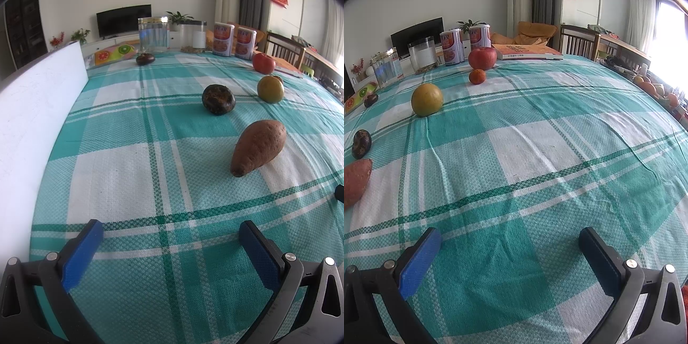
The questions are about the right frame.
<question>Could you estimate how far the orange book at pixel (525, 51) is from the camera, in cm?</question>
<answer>39.6 cm</answer>
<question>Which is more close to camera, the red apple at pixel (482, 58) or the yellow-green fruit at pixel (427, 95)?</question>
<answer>The yellow-green fruit</answer>
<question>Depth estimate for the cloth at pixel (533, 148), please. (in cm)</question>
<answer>16.1 cm</answer>
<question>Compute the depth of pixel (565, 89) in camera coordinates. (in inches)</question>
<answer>10.3 in</answer>
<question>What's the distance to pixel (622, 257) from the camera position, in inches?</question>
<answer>3.7 in</answer>
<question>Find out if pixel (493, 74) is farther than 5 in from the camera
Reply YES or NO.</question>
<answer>YES</answer>
